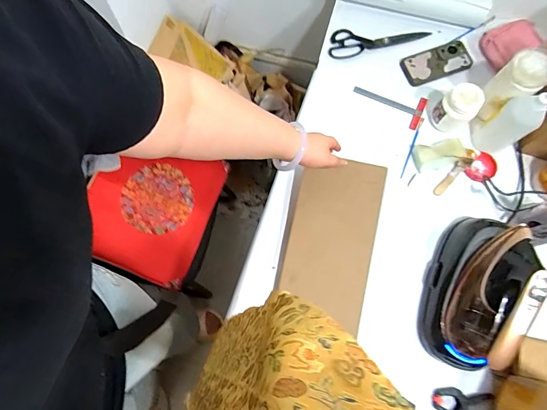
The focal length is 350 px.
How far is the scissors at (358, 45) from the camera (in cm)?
87.6
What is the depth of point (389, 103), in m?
0.83
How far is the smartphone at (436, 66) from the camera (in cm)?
85.3
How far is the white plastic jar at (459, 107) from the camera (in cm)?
78.0
